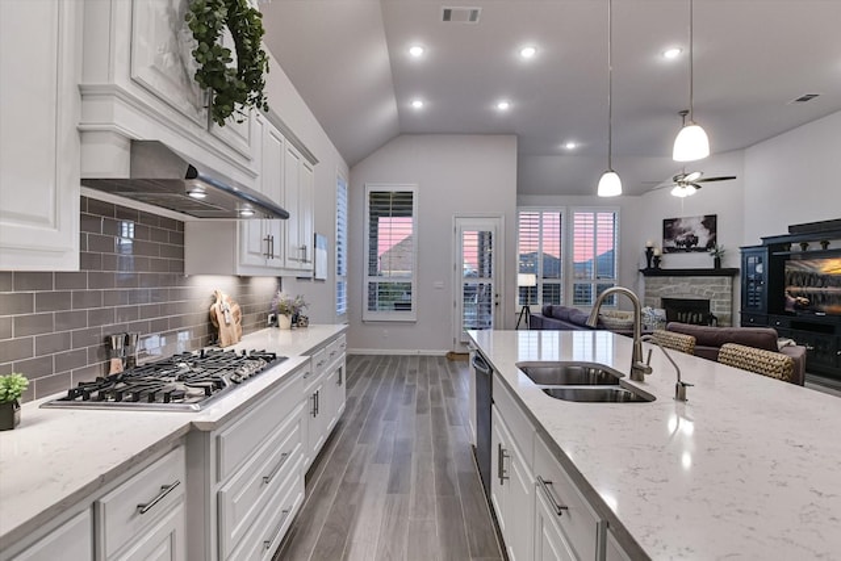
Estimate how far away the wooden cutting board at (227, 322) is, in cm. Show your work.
Edge pixels: (219, 290), (232, 345)
Actual span ≈ 33.9 cm
Span in the image = √((232 − 219)² + (345 − 290)²) = 57 px
Focal length ≈ 410 px
Depth = focal length × actual span ÷ span in the image = 410 × 33.9 ÷ 57 = 243.8 cm
